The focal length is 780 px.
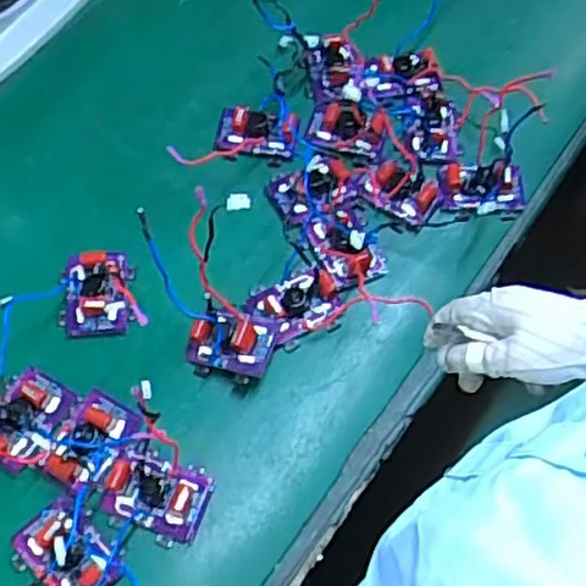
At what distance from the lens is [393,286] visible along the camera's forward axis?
2.906ft

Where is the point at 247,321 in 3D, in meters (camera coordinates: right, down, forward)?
(-0.048, 0.030, 0.807)

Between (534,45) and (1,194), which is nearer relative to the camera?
(1,194)

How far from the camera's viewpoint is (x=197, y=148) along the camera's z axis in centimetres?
98.4

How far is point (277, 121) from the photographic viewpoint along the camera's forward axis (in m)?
0.959

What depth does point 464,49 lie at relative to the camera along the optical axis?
1.111 meters

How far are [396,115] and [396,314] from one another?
0.262 metres

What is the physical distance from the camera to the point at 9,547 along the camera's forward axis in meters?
0.731

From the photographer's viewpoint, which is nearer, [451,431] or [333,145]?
[333,145]

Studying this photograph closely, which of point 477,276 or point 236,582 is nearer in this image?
point 236,582

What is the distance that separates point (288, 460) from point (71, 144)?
496 millimetres

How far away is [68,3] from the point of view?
1.083 meters

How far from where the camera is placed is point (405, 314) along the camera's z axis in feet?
2.814

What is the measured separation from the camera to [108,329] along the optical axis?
0.840 meters

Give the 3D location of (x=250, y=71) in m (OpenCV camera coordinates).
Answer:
(-0.056, -0.292, 1.029)

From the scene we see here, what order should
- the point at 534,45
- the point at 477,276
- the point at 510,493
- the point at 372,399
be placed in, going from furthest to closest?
the point at 534,45 > the point at 477,276 > the point at 372,399 > the point at 510,493

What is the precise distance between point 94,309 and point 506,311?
18.41 inches

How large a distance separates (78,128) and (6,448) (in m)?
0.430

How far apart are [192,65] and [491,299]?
0.639 metres

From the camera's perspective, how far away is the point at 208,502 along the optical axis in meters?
0.748

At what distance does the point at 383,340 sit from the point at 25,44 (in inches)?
24.47

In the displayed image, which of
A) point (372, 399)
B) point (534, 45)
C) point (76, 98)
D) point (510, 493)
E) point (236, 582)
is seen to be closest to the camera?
point (510, 493)

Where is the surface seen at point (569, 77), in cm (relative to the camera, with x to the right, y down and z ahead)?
(36.0, -28.0, 102.3)
